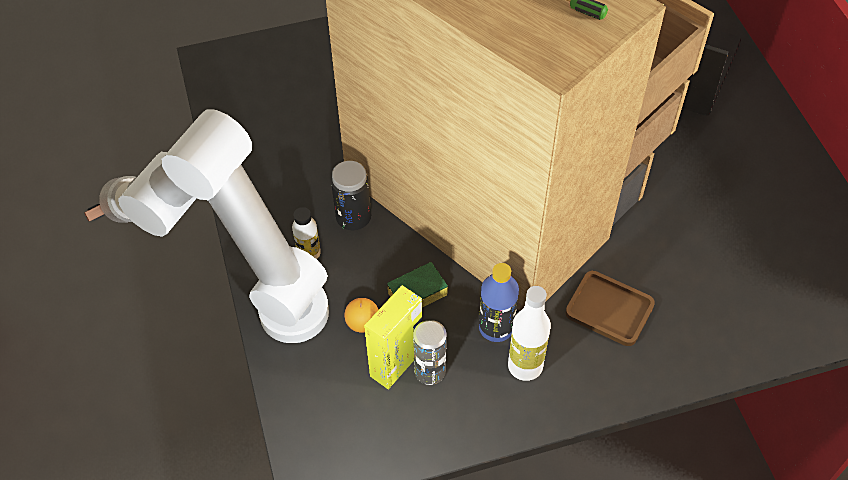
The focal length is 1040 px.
The box at (393, 336): less than 2 feet from camera? Write 1 for yes and 0 for no. 0
Is the bottle at (529, 337) out past 3 feet from the camera? Write 1 for yes and 0 for no. 1
What's the length of the vector from the surface at (112, 414) to the bottle at (529, 337)? Reply in plain English. Straight-line distance, the surface at (112, 414) to the bottle at (529, 337): 5 feet.
